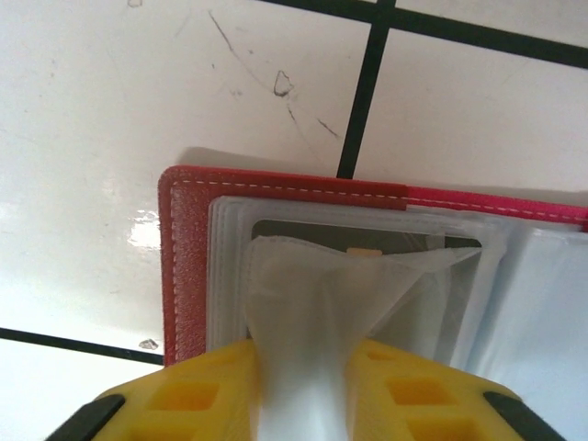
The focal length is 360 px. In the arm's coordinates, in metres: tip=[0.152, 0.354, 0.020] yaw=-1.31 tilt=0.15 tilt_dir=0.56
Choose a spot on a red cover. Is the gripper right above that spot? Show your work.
Red cover: at (188, 188)
Where the gripper would land: (302, 342)
Offset right in the picture: about -0.027 m
Offset up in the picture: about 0.042 m
Picture right, in the arm's axes = (cos(yaw), sin(yaw)) = (cos(-1.31), sin(-1.31)) = (0.258, -0.966)
Picture up, in the arm's axes = (-sin(yaw), cos(yaw)) = (0.966, 0.258)
Move = offset right * picture right + offset up * picture up = -0.027 * (0.258, -0.966) + 0.042 * (0.966, 0.258) = (0.034, 0.037) m
Goal = tip + move = (0.152, 0.354) + (0.034, 0.037) = (0.186, 0.391) m
Distance to move = sqrt(0.034^2 + 0.037^2) = 0.050 m
Lined up (within 0.02 m)? 0.050 >= 0.02, so no
